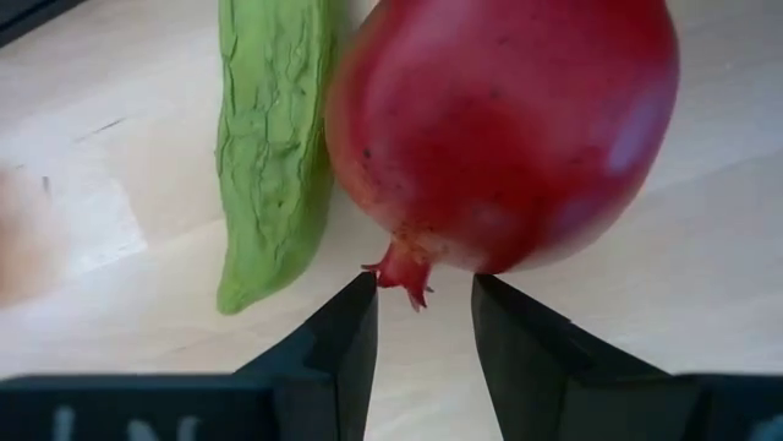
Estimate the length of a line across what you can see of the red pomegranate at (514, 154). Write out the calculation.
Physical size ~ 7.2 cm
Edge pixels: (330, 154), (656, 154)
Apparent size = 656 - 330 = 326 px
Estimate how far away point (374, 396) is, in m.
0.16
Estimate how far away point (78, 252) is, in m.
0.17
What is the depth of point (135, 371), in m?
0.18
